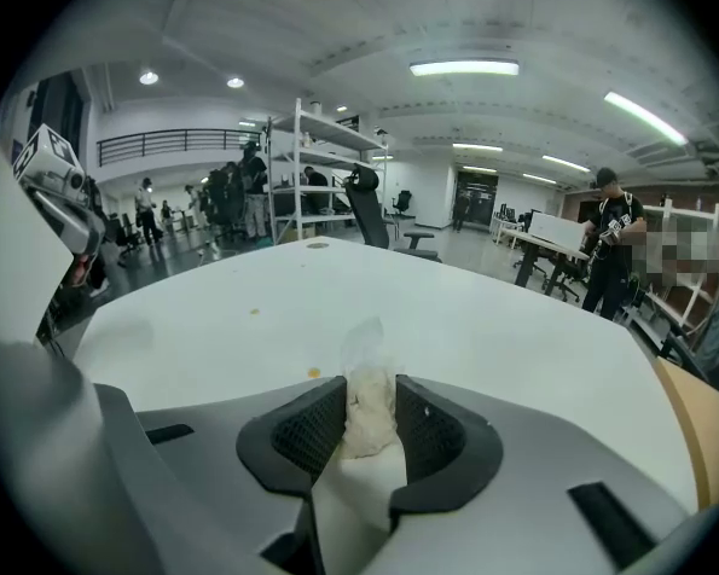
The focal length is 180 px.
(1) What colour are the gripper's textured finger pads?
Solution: The textured finger pads are black.
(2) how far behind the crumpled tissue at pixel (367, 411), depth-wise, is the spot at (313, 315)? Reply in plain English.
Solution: The additional distance from the camera to the spot at (313, 315), beyond the crumpled tissue at pixel (367, 411), is 3.8 in.
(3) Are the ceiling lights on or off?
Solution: The ceiling lights are on.
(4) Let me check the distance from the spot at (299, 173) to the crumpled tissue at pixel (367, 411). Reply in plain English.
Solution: As the crow flies, the spot at (299, 173) to the crumpled tissue at pixel (367, 411) is 87.6 in.
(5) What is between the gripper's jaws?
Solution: A crumpled, whitish, partly see-through item
